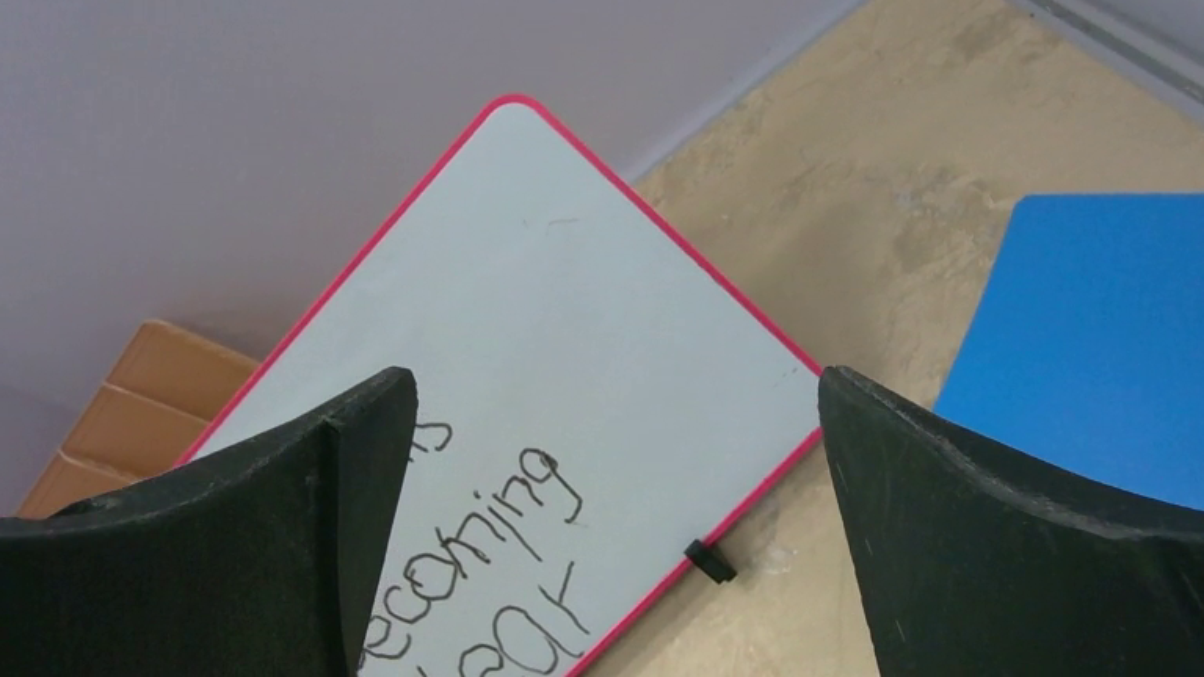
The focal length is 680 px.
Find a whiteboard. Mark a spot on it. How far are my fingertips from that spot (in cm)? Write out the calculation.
Where the fingertips would meet: pixel (616, 381), depth: about 15.0 cm
Whiteboard: pixel (618, 414), depth: about 44.0 cm
Forward = object depth - fingertip depth = 44.0 - 15.0 = 29.0 cm
Right of the fingertips: about -0.2 cm
Down from the fingertips: about 5.1 cm
Distance = sqrt(forward^2 + right^2 + down^2) = sqrt(29.0^2 + (-0.2)^2 + 5.1^2) = 29.4 cm
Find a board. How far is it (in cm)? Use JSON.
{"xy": [1112, 375], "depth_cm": 35.6}
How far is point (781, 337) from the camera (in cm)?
42.9
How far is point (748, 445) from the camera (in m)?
0.43
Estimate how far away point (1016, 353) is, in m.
0.40
